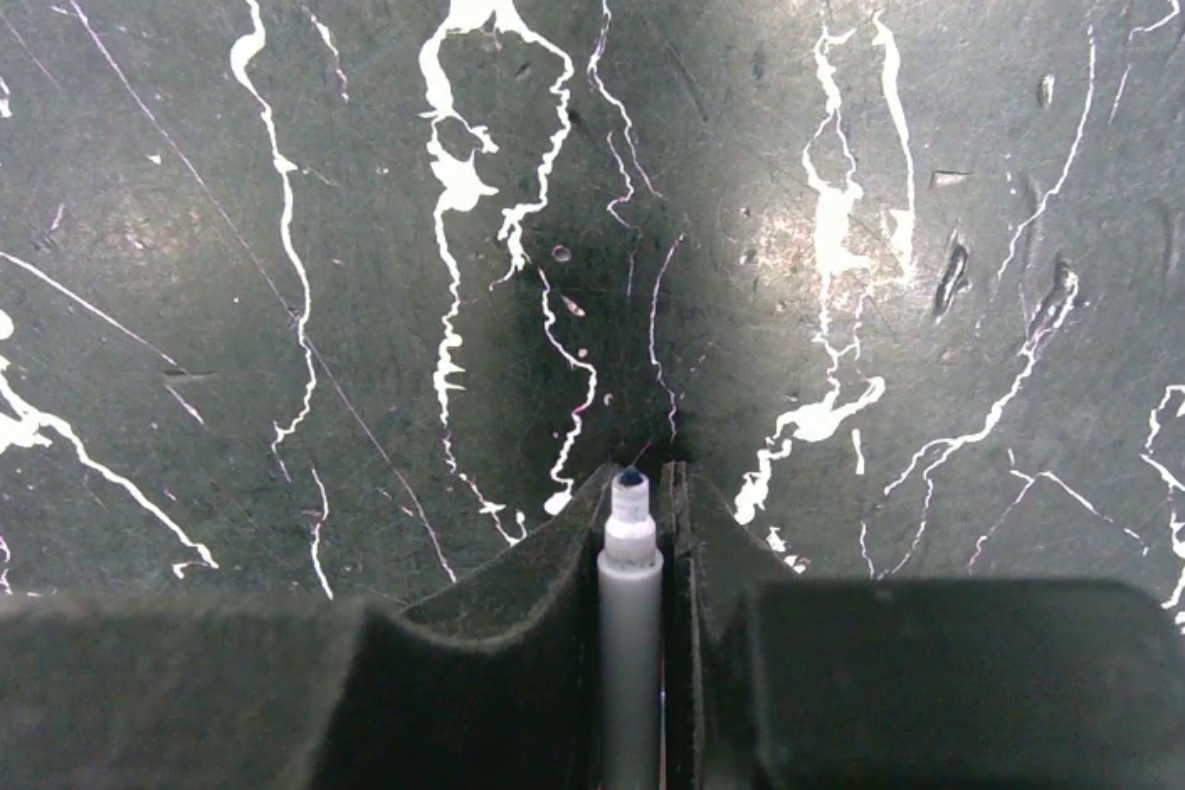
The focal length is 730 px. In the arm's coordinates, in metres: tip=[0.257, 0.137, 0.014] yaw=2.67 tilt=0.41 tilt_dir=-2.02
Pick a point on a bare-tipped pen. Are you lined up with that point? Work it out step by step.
Bare-tipped pen: pixel (631, 622)
Going straight down, the gripper lands at: (642, 478)
Gap right in the image: about 0.000 m
Gap up in the image: about 0.004 m
Image right, in the arm's axes = (cos(yaw), sin(yaw)) = (cos(2.67), sin(2.67)) = (-0.891, 0.454)
Image up, in the arm's axes = (-sin(yaw), cos(yaw)) = (-0.454, -0.891)
Move = gap right * image right + gap up * image up = 0.000 * (-0.891, 0.454) + 0.004 * (-0.454, -0.891) = (-0.002, -0.004) m
Goal = tip + move = (0.257, 0.137) + (-0.002, -0.004) = (0.255, 0.133) m
Length of the move = sqrt((-0.002)^2 + (-0.004)^2) = 0.004 m
Lined up (within 0.02 m)? 0.004 < 0.02, so yes
